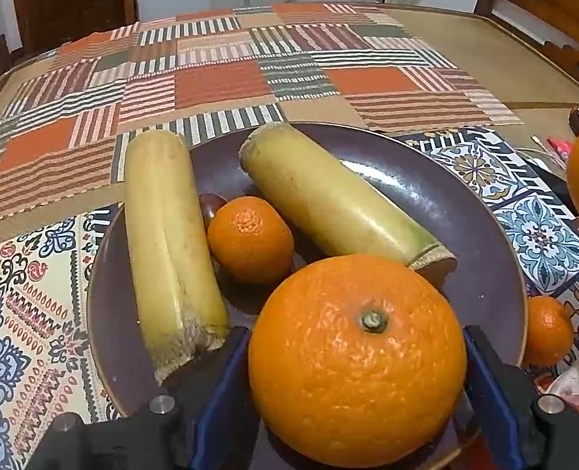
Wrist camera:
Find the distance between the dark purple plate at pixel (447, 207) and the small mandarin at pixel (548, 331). 0.084 metres.
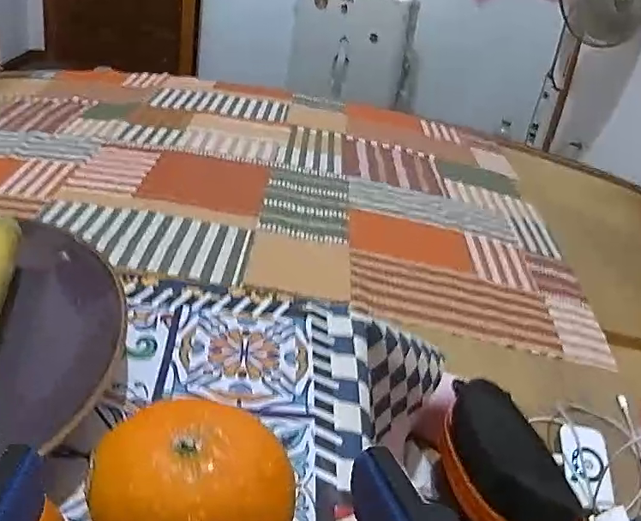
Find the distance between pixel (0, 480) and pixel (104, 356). 0.111 metres.
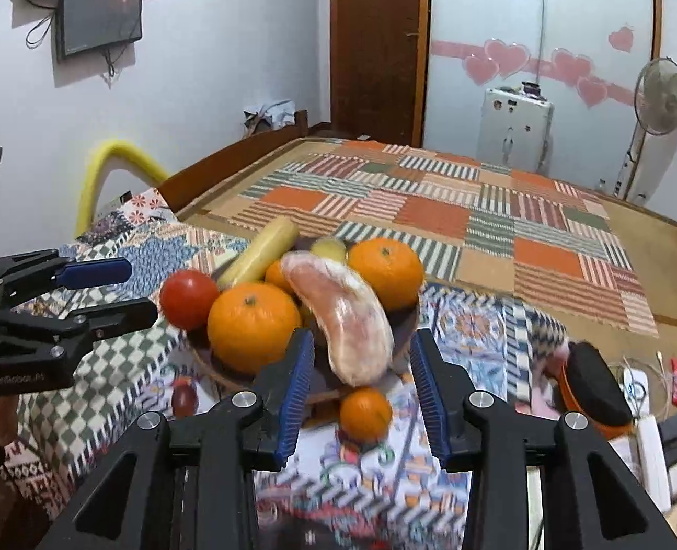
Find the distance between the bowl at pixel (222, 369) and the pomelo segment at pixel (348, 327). 0.096 metres.
